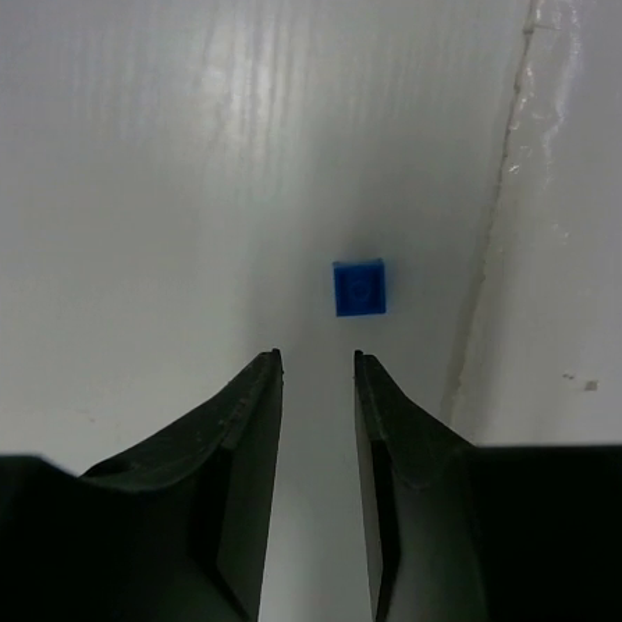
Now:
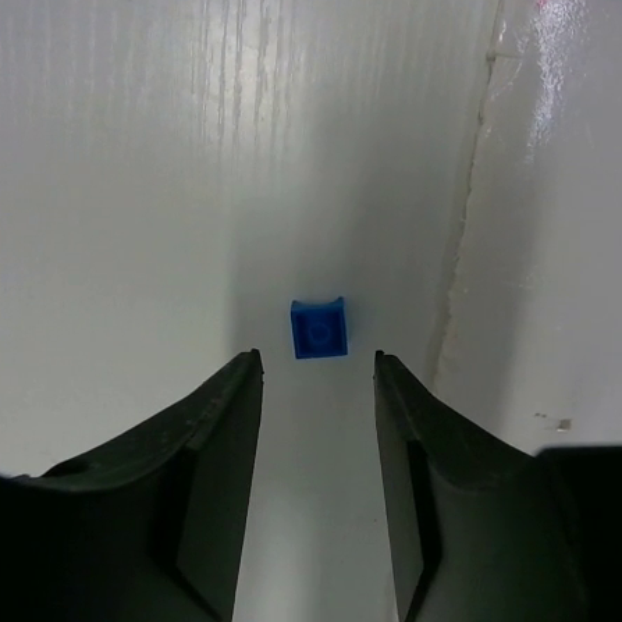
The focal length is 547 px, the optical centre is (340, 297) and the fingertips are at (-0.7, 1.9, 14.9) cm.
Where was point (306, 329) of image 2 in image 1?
[348, 287]
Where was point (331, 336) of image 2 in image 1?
[371, 294]
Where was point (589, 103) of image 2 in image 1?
[621, 75]
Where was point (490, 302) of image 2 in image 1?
[522, 264]
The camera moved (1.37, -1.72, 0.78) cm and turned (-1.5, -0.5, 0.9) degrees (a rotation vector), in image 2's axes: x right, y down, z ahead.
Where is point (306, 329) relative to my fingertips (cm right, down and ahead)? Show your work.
Same point in image 1: (348, 287)
Lens distortion: small
Without the rotation = (348, 287) rotated by (1.5, 0.5, -0.9) degrees = (353, 273)
Disparity in y = 273 − 329 = -56 px
Pixels from centre = 273 − 297 = -24 px
Depth = (focal length × move down − pixels from centre × move ahead) ÷ disparity = (547 × (-1.72) − (-24) × 0.78) ÷ (-56) = (-940.84 − (-18.72)) ÷ (-56) = -922.12 ÷ (-56) = 16.5 cm
Right of the camera = (x − centre x) × depth ÷ focal length = (306 − 340) × 16.5 ÷ 547 = -1.0 cm
Down from the camera = (y − centre y) × depth ÷ focal length = (329 − 297) × 16.5 ÷ 547 = 1.0 cm
From the fingertips = (right, down, depth) − fingertips = (-1.0, 1.0, 16.5) − (-0.7, 1.9, 14.9) = (-0.3, -0.9, 1.6) cm
If I closed now, would that point be between the fingertips? no
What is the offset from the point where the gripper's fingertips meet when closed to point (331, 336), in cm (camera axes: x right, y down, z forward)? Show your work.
Same point in image 1: (371, 294)
Lens distortion: small
Without the rotation = (371, 294) rotated by (1.5, 0.5, -0.9) degrees = (376, 279)
Disparity in y = 279 − 336 = -57 px
Pixels from centre = 279 − 297 = -18 px
Depth = (focal length × move down − pixels from centre × move ahead) ÷ disparity = (547 × (-1.72) − (-18) × 0.78) ÷ (-57) = (-940.84 − (-14.04)) ÷ (-57) = -926.8 ÷ (-57) = 16.3 cm
Right of the camera = (x − centre x) × depth ÷ focal length = (331 − 340) × 16.3 ÷ 547 = -0.3 cm
Down from the camera = (y − centre y) × depth ÷ focal length = (336 − 297) × 16.3 ÷ 547 = 1.2 cm
From the fingertips = (right, down, depth) − fingertips = (-0.3, 1.2, 16.3) − (-0.7, 1.9, 14.9) = (0.4, -0.7, 1.4) cm
If I closed now, would that point be between the fingertips? maybe
